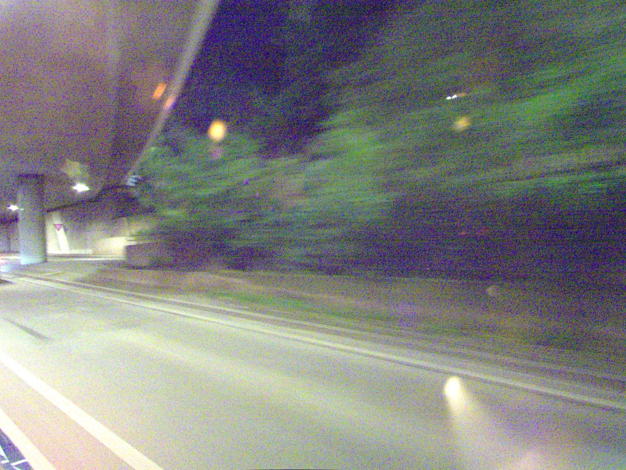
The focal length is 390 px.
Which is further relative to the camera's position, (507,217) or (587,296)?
(507,217)

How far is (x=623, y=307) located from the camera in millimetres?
4606

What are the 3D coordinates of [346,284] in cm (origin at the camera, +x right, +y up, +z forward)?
(59, -86, 698)

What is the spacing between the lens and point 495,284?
540 cm

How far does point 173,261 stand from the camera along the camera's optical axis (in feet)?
45.7

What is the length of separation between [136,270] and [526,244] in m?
11.7

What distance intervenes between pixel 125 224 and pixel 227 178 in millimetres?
27611

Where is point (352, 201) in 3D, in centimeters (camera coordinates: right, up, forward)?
(77, 64, 762)

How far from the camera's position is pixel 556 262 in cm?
523

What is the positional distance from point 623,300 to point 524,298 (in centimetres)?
100

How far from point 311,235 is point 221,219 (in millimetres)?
2740

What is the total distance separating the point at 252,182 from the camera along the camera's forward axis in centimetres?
849

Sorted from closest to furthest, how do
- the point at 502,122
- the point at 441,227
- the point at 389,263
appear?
the point at 502,122 → the point at 441,227 → the point at 389,263

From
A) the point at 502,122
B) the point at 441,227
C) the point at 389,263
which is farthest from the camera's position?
the point at 389,263

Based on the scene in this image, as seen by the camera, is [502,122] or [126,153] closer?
[502,122]

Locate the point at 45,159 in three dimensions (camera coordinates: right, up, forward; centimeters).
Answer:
(-1281, 347, 1813)

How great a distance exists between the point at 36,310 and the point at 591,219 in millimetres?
11030

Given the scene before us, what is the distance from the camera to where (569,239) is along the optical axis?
5.46m

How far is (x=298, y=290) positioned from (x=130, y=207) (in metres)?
32.7

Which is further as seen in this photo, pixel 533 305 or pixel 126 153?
pixel 126 153

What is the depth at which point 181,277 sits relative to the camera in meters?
10.4

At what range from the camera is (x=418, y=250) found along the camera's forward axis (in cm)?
726

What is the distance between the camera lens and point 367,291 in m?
6.71
